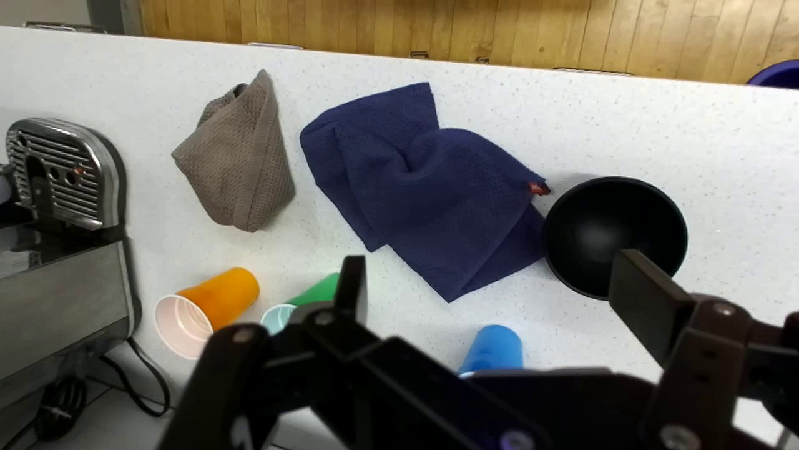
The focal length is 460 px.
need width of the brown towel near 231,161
~127 millimetres
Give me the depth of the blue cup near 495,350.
~501 millimetres
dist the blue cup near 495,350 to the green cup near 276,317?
~252 millimetres
